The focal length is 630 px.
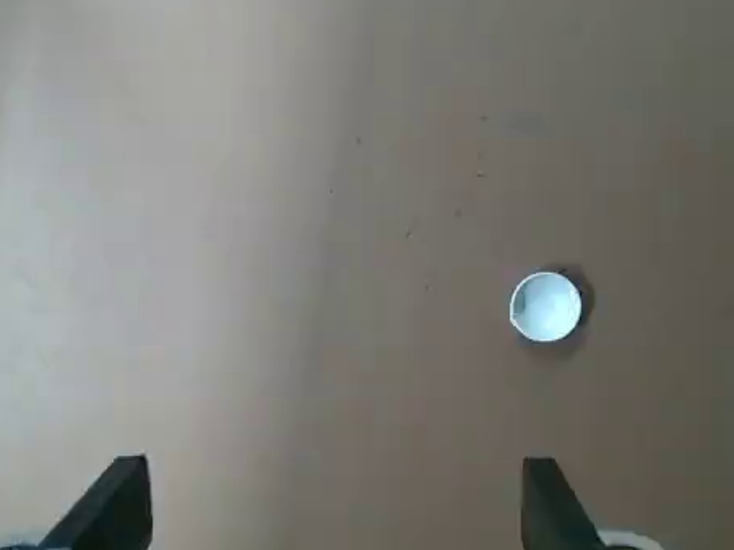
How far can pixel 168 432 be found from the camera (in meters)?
0.637

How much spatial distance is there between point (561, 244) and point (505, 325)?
0.314ft

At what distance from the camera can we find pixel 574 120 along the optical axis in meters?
0.597

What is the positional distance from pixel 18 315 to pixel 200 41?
32.6 centimetres

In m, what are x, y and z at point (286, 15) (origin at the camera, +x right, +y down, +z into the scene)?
(-0.077, -0.250, 0.593)

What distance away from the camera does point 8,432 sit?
2.102ft

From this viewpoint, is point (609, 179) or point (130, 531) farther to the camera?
point (609, 179)

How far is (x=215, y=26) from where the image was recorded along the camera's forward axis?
59.6 centimetres

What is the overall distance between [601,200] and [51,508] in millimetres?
629

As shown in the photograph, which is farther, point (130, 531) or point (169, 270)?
point (169, 270)

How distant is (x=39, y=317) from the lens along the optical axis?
629 millimetres

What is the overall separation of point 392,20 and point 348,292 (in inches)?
10.51

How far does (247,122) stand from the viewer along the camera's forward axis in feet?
1.984

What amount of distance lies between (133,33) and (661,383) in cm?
62.0

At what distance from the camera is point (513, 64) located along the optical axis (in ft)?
1.945

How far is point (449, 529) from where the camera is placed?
0.639 m

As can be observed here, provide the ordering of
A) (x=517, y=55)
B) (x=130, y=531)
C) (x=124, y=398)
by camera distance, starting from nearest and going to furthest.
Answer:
(x=130, y=531) → (x=517, y=55) → (x=124, y=398)

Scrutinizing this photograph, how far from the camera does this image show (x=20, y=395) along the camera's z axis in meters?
0.637

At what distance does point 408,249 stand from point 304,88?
0.608 feet

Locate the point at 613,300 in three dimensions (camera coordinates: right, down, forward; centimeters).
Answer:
(24.1, 2.5, 61.3)

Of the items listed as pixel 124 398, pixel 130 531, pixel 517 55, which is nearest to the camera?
pixel 130 531

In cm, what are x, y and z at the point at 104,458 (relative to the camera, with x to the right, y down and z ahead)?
(-26.3, 18.4, 64.1)
